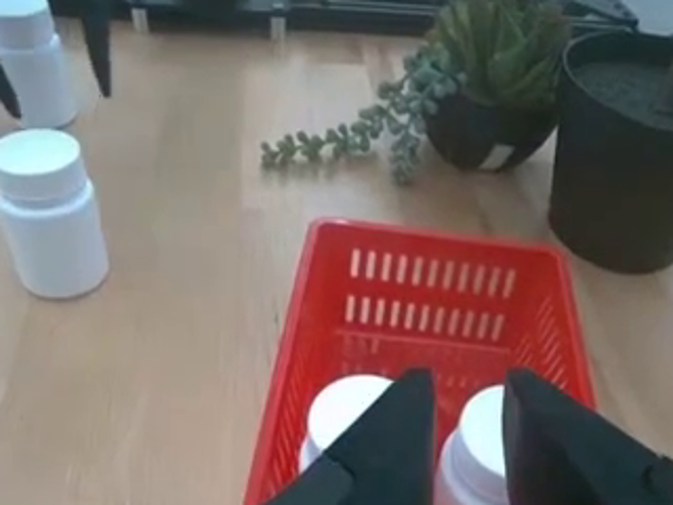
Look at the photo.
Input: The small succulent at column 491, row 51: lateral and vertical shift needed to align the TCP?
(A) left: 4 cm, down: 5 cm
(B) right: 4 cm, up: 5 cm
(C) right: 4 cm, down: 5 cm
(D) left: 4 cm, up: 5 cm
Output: B
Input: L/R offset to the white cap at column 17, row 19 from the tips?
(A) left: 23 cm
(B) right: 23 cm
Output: A
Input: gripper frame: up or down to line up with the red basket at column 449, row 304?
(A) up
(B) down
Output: B
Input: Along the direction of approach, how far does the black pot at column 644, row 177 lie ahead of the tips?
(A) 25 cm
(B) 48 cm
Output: A
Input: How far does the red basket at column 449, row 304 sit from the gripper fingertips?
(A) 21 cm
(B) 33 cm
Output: A
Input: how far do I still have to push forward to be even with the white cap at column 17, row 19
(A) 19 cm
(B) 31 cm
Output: B
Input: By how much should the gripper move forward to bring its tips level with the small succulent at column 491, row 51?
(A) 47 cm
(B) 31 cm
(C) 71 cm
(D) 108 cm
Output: B
